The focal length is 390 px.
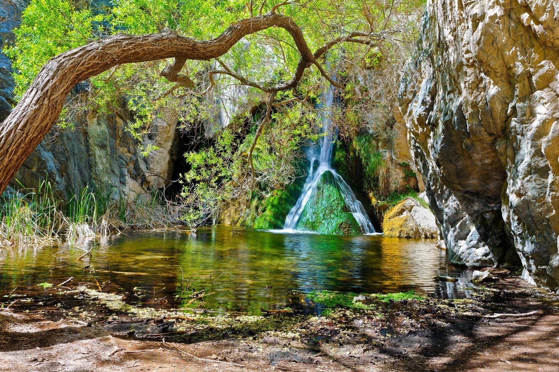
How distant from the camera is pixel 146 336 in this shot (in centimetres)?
281

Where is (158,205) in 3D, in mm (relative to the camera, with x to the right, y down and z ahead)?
(-4111, 653, 13375)

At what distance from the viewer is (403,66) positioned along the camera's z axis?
723 cm

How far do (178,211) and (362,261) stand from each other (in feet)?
28.0

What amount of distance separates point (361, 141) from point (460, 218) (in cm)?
788

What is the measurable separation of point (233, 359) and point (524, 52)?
3.65 meters

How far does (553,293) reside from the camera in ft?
13.0

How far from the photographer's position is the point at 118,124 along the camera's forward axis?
47.2ft

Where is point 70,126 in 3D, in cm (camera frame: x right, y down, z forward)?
(-602, -171, 1134)

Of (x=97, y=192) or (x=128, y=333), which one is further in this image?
(x=97, y=192)

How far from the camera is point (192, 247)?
26.9ft

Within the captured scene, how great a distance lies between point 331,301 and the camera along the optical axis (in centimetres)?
402

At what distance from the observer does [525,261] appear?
4.52 m

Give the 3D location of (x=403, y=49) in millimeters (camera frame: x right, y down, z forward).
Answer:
(2377, -2621, 7574)

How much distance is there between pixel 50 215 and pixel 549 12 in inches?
381

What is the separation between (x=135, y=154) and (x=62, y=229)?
6234 millimetres

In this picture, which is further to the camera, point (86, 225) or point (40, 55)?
point (86, 225)

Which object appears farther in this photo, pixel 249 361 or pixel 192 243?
pixel 192 243

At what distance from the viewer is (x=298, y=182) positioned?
14.1 metres

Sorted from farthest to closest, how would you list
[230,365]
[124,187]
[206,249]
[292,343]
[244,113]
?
[124,187] > [244,113] > [206,249] > [292,343] > [230,365]

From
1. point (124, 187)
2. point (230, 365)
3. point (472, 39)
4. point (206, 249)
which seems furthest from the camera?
point (124, 187)

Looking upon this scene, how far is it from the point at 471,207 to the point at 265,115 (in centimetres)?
396

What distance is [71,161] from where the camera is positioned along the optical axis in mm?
11039
